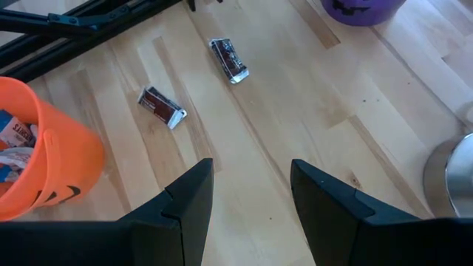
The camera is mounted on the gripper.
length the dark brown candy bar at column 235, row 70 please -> 70 mm.
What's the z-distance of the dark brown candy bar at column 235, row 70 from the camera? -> It's roughly 331 mm from the lens.
